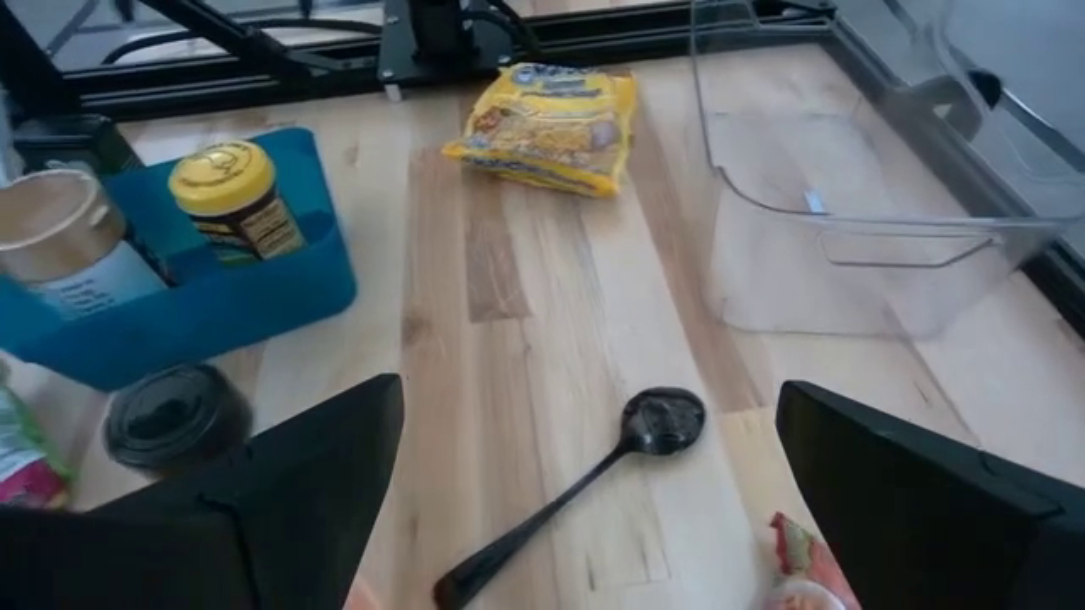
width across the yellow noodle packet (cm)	12.9
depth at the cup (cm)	25.9
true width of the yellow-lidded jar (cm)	4.5
